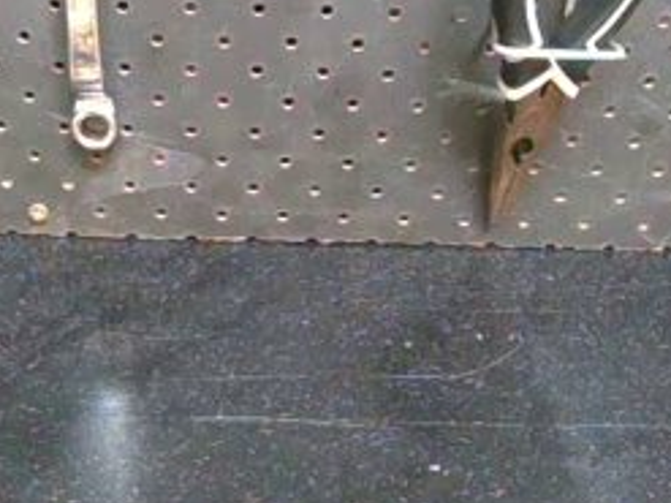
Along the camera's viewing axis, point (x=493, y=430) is three hundred eleven millimetres out.
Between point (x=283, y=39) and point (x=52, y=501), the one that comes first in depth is point (x=52, y=501).
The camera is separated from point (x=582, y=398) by three hundred twenty-seven millimetres.
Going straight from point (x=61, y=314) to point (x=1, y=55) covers one hundred four millimetres.
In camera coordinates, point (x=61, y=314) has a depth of three hundred thirty-six millimetres.
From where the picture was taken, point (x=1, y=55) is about three hundred twenty-eight millimetres away.
